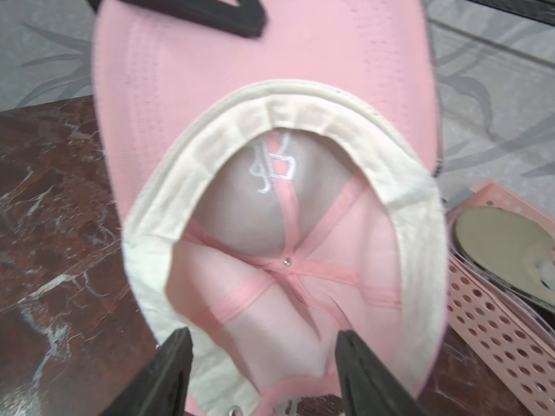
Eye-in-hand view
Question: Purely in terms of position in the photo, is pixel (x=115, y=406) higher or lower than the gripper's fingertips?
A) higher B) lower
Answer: B) lower

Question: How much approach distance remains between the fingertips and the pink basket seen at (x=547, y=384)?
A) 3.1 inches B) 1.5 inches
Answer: A) 3.1 inches

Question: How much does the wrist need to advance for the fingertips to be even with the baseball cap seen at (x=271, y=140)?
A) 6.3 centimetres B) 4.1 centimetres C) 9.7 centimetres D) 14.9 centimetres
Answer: C) 9.7 centimetres

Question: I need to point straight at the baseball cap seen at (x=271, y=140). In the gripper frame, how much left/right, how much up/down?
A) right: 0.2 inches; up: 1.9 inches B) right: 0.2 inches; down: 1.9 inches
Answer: A) right: 0.2 inches; up: 1.9 inches

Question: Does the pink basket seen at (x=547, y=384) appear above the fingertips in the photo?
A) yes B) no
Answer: B) no

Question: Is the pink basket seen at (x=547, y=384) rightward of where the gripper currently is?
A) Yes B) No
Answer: A) Yes

